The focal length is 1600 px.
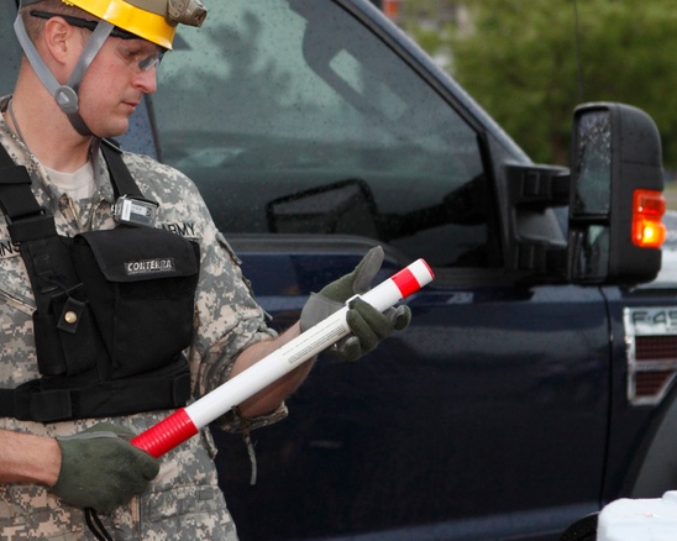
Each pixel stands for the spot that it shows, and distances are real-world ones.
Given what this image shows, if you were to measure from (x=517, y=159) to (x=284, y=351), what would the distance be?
1564mm

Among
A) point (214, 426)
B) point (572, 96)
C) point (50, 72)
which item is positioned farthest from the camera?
point (572, 96)

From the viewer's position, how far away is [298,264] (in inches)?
139

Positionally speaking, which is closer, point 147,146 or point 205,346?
point 205,346

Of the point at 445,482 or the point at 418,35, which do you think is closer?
the point at 445,482

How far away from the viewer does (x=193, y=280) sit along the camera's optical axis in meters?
2.77

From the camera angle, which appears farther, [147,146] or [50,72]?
[147,146]

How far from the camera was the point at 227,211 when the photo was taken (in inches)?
138

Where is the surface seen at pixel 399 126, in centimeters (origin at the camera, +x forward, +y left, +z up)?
(376, -14, 34)

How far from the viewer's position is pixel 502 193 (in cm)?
384

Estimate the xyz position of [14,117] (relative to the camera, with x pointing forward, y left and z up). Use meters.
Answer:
(2.75, 0.55, 0.26)

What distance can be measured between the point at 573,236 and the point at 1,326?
1.44 metres

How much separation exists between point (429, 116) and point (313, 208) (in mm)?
381

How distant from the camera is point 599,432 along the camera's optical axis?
3.96 metres

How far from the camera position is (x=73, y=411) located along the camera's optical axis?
261 centimetres

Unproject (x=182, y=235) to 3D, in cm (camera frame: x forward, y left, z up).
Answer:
(283, 28, 6)

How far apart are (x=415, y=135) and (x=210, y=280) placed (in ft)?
3.46

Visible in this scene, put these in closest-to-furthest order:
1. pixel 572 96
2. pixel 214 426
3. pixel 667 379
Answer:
1. pixel 214 426
2. pixel 667 379
3. pixel 572 96

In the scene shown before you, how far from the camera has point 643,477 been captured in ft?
13.0

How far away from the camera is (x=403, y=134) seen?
12.4 feet

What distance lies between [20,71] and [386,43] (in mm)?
1082

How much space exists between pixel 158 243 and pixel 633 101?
77.7ft

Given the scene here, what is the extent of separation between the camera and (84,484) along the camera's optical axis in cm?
239
